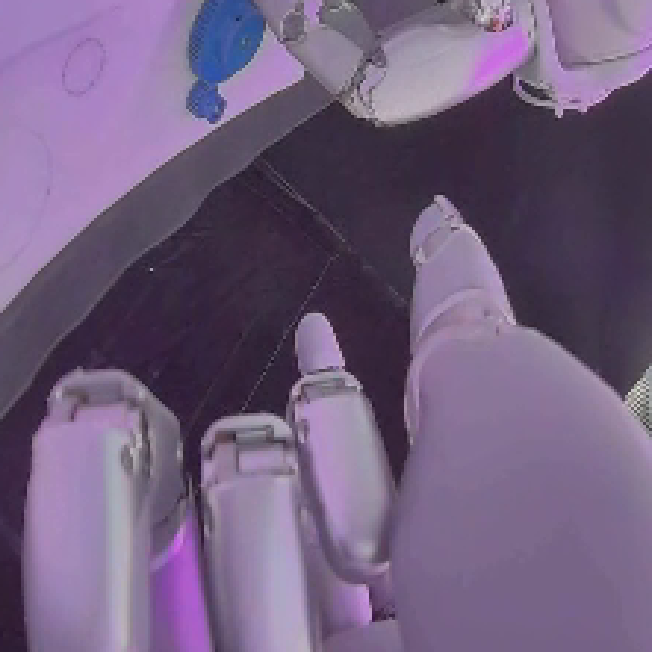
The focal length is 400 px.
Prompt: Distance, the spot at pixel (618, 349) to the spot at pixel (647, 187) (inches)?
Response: roughly 15.6 inches

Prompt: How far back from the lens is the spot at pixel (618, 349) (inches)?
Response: roughly 36.4 inches

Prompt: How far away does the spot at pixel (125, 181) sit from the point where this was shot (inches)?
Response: roughly 9.9 inches

